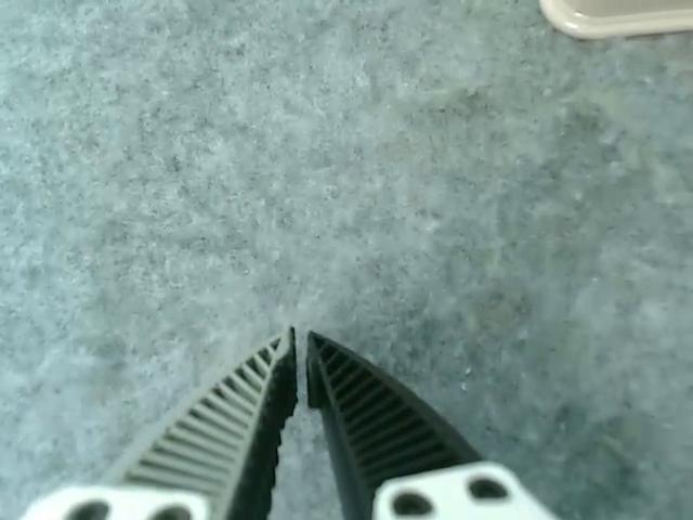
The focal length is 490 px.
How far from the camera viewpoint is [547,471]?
0.136 m

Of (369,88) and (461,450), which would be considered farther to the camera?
(369,88)

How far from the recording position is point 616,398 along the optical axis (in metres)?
0.140

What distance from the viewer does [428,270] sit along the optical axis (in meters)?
0.153

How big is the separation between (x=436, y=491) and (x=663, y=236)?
11.7 centimetres

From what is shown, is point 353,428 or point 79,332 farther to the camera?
point 79,332

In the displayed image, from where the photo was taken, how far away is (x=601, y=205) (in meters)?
0.150

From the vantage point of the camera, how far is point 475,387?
0.473 feet

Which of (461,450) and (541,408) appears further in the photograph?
(541,408)

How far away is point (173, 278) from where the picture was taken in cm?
16.3

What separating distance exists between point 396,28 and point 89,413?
164 mm

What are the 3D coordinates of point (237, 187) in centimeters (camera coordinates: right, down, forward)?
(-3.7, -2.6, 16.6)

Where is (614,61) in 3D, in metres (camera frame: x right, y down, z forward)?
(0.087, -0.065, 0.158)

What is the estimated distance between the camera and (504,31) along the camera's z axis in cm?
16.4

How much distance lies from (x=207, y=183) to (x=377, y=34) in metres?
0.078

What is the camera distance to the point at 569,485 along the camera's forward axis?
135 millimetres

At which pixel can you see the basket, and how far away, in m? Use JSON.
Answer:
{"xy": [617, 16], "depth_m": 0.157}

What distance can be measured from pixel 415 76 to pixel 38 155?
13.8 centimetres
